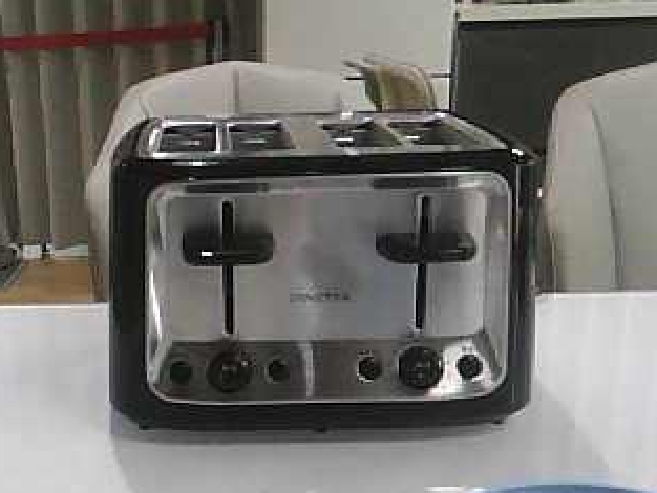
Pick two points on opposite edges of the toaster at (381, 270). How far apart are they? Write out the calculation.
Physical size ≈ 25.1 cm
Endpoints: (110, 270), (530, 270)
Size in pixels = 530 − 110 = 420 px
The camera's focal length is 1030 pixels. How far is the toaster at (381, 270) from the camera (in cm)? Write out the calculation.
Depth = focal length × physical size / size in pixels = 1030 × 25.1 / 420 = 61.6 cm
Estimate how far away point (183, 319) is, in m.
0.624
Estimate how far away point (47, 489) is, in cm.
58.9
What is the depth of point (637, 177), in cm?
138.9
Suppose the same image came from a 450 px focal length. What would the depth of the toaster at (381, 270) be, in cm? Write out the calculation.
Depth = focal length × physical size / size in pixels = 450 × 25.1 / 420 = 26.9 cm
